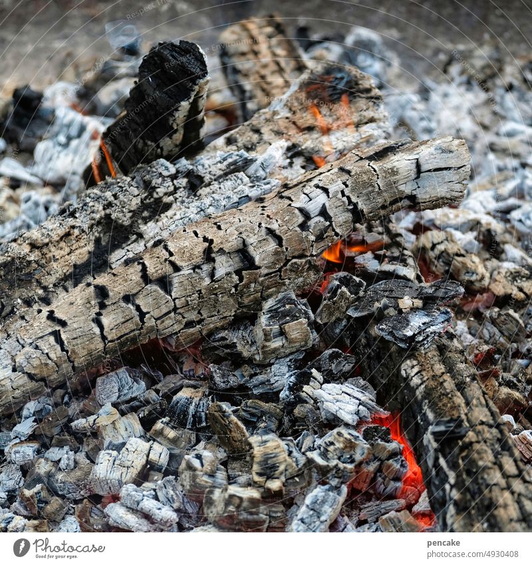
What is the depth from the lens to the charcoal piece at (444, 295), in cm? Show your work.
Edge pixels: (417, 295), (464, 291)
Real size across the view ≈ 4.1 cm
Size in pixels = √((464 − 417)² + (295 − 291)²) = 47 px
Focal length ≈ 1750 px
Distance = focal length × real size / size in pixels = 1750 × 4.1 / 47 = 152.7 cm
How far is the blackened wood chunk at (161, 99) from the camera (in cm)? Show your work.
Edge pixels: (195, 43), (126, 174)
Real size across the view ≈ 13.6 cm
Size in pixels = √((195 − 126)² + (174 − 43)²) = 148 px
Distance = focal length × real size / size in pixels = 1750 × 13.6 / 148 = 160.8 cm
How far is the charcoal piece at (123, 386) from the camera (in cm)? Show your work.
Edge pixels: (94, 395), (142, 377)
Real size across the view ≈ 4.4 cm
Size in pixels = √((142 − 94)² + (395 − 377)²) = 51 px
Distance = focal length × real size / size in pixels = 1750 × 4.4 / 51 = 151.0 cm
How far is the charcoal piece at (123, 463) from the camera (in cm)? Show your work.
Edge pixels: (89, 477), (149, 452)
Real size across the view ≈ 5.3 cm
Size in pixels = √((149 − 89)² + (477 − 452)²) = 65 px
Distance = focal length × real size / size in pixels = 1750 × 5.3 / 65 = 142.7 cm
